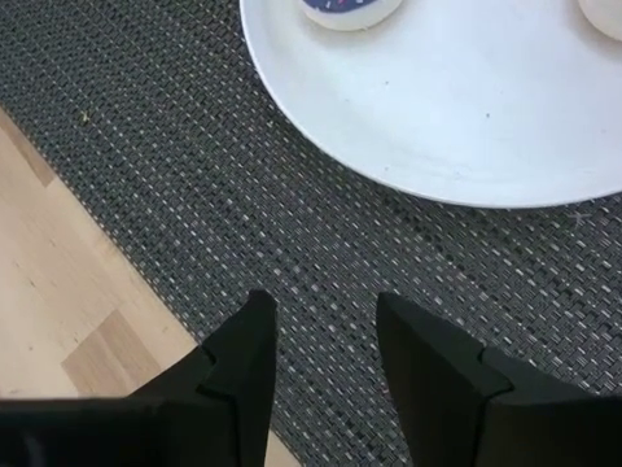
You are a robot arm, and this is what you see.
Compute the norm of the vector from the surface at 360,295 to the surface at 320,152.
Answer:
6.2 cm.
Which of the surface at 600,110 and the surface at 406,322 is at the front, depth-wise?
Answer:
The surface at 406,322.
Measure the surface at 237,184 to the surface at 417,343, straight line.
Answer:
12.4 cm.
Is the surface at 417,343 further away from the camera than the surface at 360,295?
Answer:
No.
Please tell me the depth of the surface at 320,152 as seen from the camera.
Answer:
18.0 cm.
